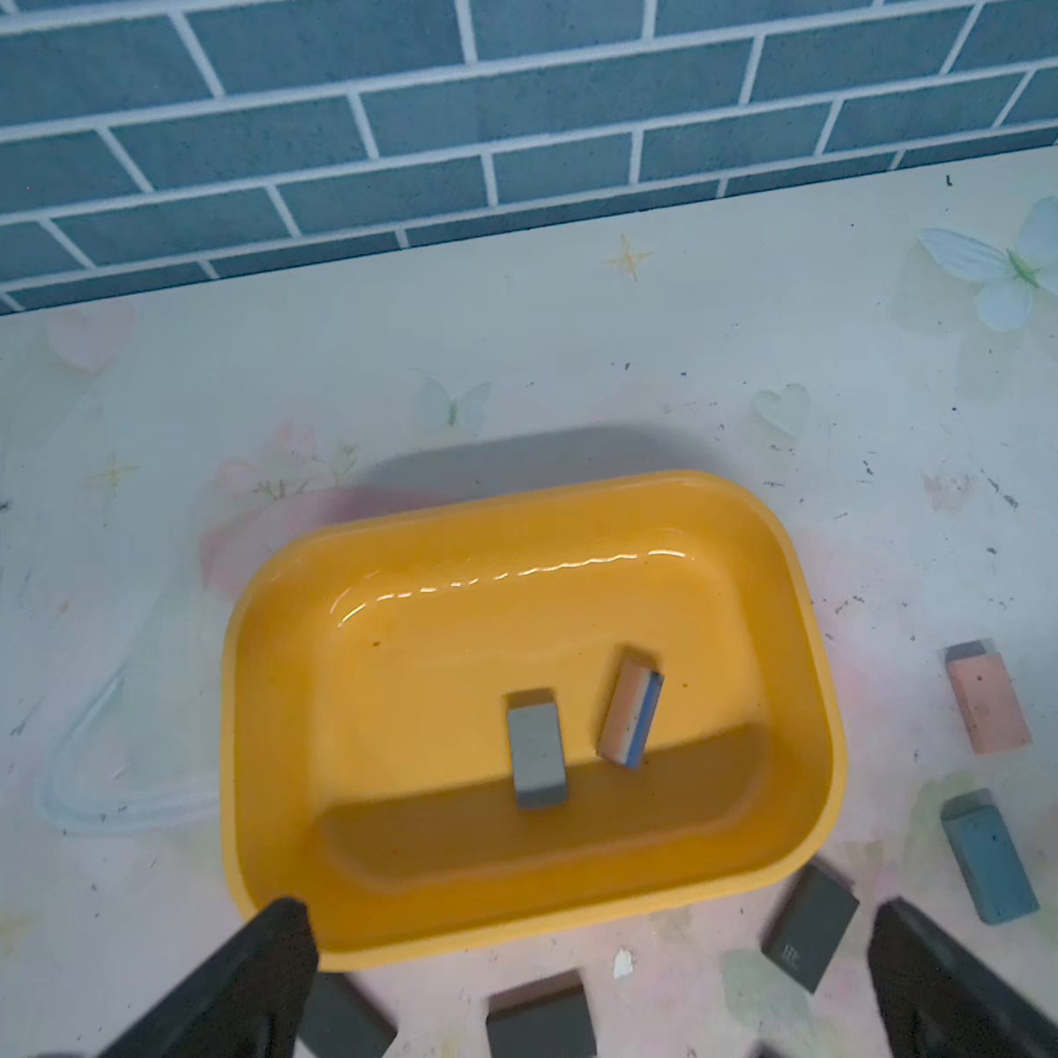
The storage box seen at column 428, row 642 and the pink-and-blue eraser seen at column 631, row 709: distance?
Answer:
10.7cm
